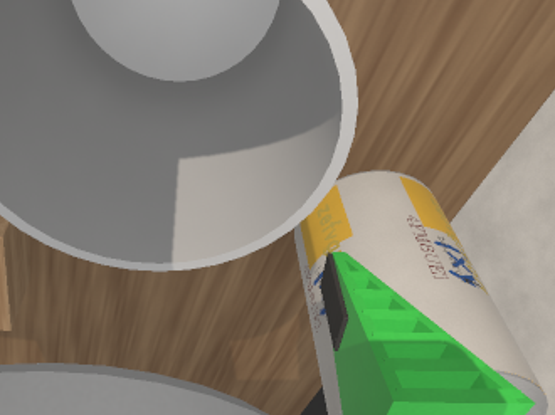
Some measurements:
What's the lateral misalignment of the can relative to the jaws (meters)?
right 0.099 meters
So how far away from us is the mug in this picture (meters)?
0.192 meters
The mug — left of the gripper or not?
yes
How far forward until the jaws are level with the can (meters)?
0.034 meters
